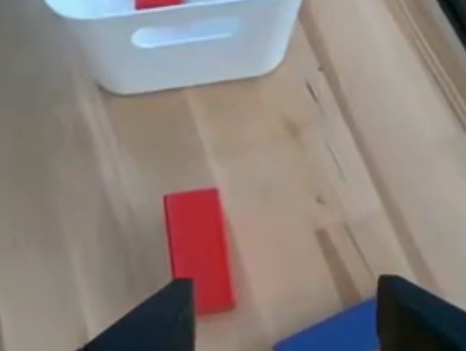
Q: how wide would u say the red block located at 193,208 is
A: In reality, the red block located at 193,208 is 2.8 cm wide.
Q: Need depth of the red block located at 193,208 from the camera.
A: Looking through the camera, the red block located at 193,208 is about 28.9 cm away.
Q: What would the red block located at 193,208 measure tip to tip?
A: From one end to the other, the red block located at 193,208 is roughly 6.4 cm.
